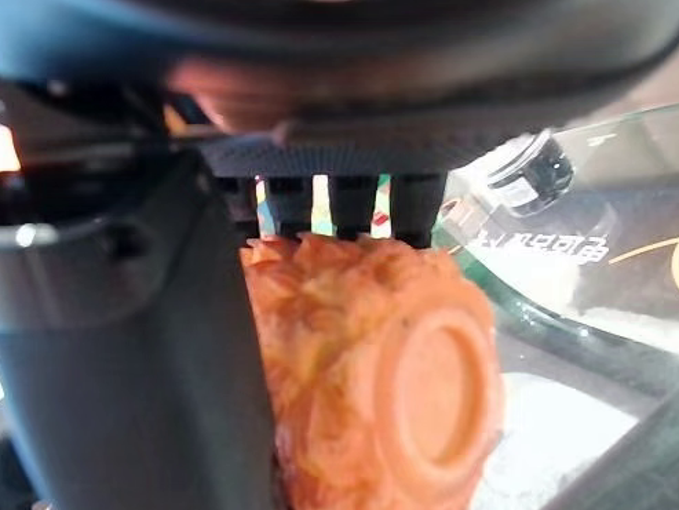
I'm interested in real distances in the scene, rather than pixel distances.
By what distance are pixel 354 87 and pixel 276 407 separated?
0.057m

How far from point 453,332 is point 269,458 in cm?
4.7

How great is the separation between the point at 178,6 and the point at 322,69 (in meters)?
0.015

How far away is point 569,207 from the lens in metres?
0.375

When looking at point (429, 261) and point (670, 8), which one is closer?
point (670, 8)

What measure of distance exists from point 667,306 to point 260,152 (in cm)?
27.4

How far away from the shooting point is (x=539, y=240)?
0.375 metres

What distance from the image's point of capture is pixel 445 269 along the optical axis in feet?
0.329

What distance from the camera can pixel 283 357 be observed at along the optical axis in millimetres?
80

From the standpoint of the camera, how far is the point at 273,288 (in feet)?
0.297

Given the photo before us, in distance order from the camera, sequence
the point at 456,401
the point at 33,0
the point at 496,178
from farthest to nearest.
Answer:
the point at 496,178 > the point at 456,401 > the point at 33,0

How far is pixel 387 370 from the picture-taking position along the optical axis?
0.266 ft

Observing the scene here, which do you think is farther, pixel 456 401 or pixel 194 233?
pixel 456 401

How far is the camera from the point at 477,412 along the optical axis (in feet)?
0.305

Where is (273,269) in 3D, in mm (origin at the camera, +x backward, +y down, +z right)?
(-95, 3, -15)

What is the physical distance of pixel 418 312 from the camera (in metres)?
0.089

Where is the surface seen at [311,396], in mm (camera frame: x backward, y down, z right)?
(-77, 27, -5)

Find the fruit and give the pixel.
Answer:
[382, 389]
